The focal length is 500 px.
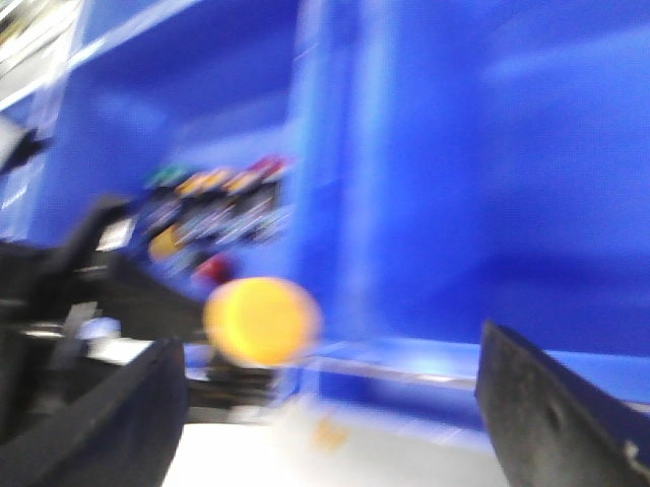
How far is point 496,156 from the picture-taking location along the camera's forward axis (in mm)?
376

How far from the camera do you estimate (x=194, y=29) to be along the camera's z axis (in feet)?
1.640

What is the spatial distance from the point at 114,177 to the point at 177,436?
0.551 meters

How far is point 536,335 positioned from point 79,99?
1.787 feet

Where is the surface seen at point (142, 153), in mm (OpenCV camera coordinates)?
(-234, -100, 629)

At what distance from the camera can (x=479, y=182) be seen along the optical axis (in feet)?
1.140

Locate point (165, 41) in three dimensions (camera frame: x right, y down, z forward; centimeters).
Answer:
(-17.4, -20.4, 53.1)

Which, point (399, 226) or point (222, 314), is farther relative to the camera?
point (399, 226)

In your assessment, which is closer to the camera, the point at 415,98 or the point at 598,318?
the point at 415,98

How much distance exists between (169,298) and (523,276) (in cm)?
24.7

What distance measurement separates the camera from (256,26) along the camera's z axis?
477 mm

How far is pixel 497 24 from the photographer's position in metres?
0.406

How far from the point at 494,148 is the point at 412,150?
0.404 ft

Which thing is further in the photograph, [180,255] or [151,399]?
[180,255]

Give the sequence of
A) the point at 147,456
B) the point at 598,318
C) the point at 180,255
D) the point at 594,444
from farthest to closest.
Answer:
the point at 180,255, the point at 598,318, the point at 147,456, the point at 594,444

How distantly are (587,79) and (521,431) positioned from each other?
0.338m

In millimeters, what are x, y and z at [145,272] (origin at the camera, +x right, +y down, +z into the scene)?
(-75, 16, 205)

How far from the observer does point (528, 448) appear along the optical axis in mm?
94

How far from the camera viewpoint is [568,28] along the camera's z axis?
378 mm

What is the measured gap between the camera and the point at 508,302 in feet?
1.134

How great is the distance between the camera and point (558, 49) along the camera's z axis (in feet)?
1.243

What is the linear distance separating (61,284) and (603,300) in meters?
0.303

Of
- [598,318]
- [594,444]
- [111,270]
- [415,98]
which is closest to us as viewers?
[594,444]
